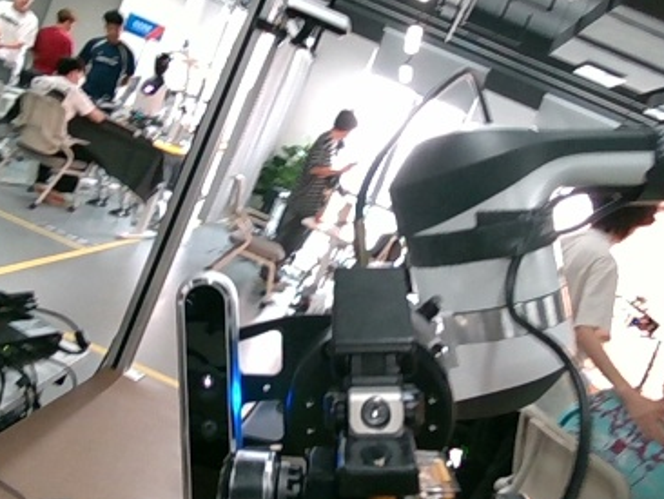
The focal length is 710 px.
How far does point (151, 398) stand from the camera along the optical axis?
1.258 meters

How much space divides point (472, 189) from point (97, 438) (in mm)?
810

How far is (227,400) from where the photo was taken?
0.332 metres

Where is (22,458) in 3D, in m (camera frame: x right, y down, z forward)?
(-0.405, 0.273, 0.916)

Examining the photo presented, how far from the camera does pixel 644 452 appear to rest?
1.757m

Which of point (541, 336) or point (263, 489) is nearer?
point (263, 489)

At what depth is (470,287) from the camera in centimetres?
44.9

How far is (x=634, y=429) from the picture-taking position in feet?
5.962

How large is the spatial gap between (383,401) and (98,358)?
43.11 inches

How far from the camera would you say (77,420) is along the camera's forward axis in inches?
42.16

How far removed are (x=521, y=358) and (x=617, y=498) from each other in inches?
57.64

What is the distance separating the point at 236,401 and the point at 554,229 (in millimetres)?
239

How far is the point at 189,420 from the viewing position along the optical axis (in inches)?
13.21

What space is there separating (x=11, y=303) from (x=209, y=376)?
1034 millimetres

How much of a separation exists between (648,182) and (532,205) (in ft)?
0.313

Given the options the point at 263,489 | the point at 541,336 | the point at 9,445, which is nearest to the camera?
the point at 263,489

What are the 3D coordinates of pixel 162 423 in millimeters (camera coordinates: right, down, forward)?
(-286, 293, 1184)

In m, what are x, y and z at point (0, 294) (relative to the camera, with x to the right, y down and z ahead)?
(-0.577, 0.079, 1.219)

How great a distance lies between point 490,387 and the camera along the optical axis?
0.452 m

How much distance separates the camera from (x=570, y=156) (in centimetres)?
45.6

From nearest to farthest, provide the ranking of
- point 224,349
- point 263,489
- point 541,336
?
point 263,489 → point 224,349 → point 541,336

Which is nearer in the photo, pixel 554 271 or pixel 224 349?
pixel 224 349

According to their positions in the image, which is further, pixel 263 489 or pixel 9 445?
pixel 9 445
